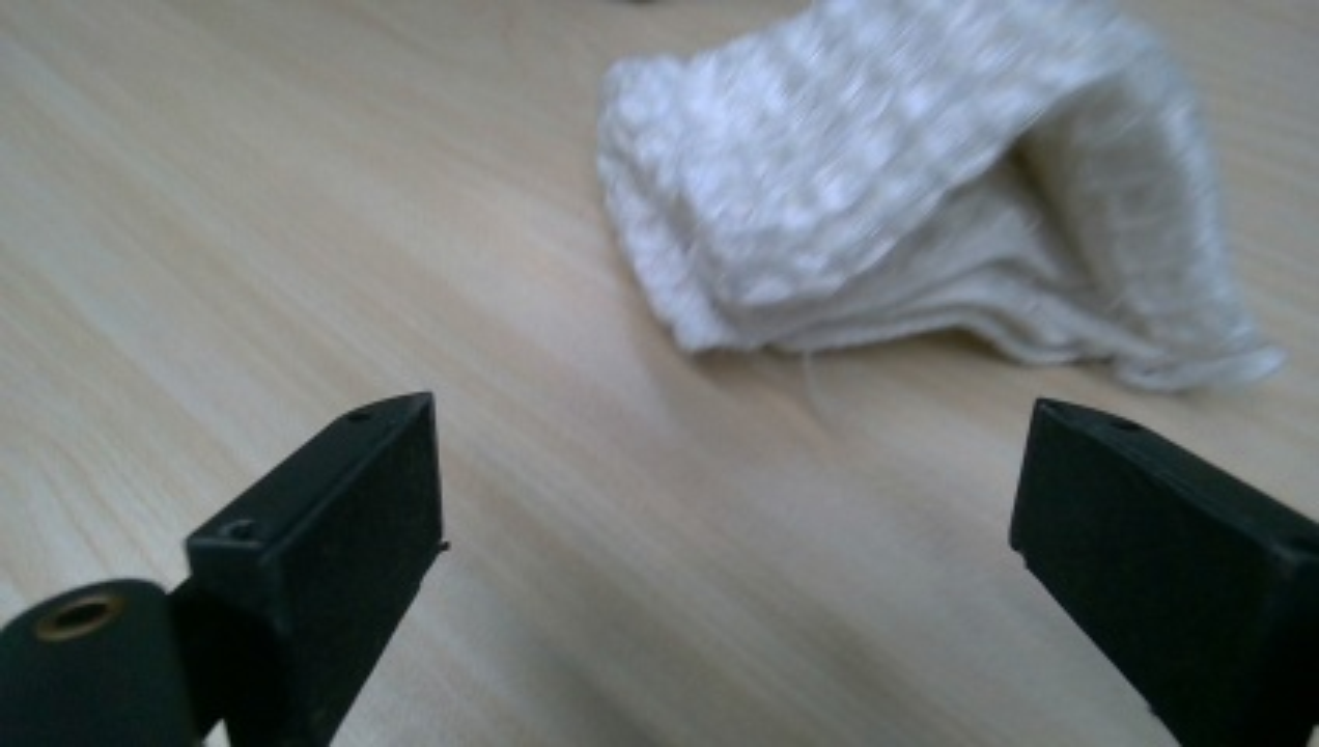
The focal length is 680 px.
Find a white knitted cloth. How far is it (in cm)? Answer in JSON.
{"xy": [913, 166], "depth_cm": 11.2}
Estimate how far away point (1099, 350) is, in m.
0.151
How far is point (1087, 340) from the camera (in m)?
0.149
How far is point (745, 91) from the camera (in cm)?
13.9
